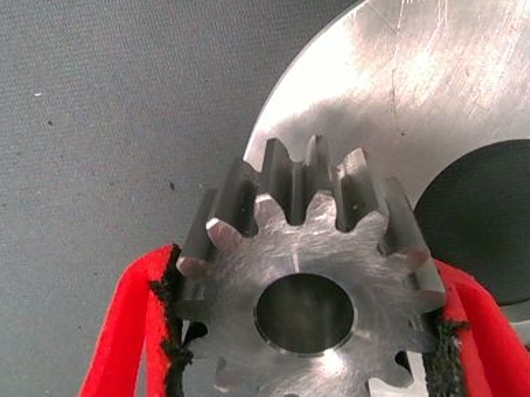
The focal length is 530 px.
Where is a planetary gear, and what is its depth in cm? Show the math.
Position in the image: (309, 303)
Endpoints: (203, 323), (419, 232)
Size in the image = sqrt((419 - 203)^2 + (323 - 232)^2) = 234 px
True size: about 3.6 cm
Distance from the camera = focal length * true size / size in the image = 530 * 3.6 / 234 = 8.2 cm
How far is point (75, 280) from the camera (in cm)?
14.7
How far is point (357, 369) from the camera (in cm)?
8.4
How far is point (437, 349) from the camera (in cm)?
8.0
